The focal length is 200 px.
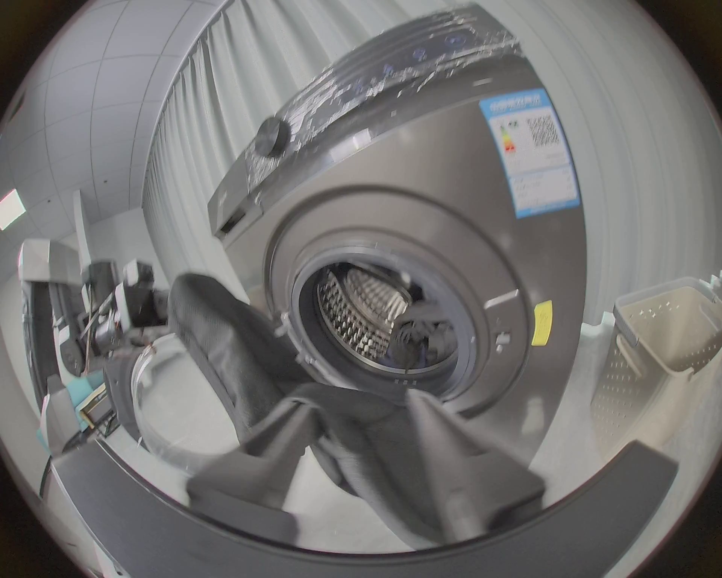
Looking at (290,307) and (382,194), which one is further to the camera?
(290,307)

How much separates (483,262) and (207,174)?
1.696m

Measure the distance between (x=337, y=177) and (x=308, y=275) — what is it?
0.510 feet

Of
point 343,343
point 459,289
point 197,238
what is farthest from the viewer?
point 197,238

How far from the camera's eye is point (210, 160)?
969 millimetres

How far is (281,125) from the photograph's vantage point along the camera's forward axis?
189mm

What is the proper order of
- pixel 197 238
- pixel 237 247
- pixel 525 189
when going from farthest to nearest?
pixel 197 238, pixel 237 247, pixel 525 189

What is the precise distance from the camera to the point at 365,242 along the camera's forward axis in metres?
0.238

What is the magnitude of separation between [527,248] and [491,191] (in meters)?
0.064

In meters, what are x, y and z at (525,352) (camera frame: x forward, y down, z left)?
(0.191, 0.078, -0.202)

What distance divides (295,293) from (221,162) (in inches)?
49.82

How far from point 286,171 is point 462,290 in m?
0.268

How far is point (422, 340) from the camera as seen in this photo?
0.411m

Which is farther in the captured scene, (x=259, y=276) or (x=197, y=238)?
(x=197, y=238)

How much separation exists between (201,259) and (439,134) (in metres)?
2.122

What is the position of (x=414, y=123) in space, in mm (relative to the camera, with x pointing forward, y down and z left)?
(145, -154, -50)

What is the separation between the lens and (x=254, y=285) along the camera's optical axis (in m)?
0.397

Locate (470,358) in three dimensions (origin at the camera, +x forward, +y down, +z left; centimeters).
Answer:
(23.4, 9.5, -14.6)

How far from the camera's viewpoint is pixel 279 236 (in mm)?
301

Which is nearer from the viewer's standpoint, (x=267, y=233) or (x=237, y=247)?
(x=267, y=233)

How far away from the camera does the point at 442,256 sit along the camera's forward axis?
0.671 feet

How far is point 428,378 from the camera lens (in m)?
0.362

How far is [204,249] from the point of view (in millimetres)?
1417
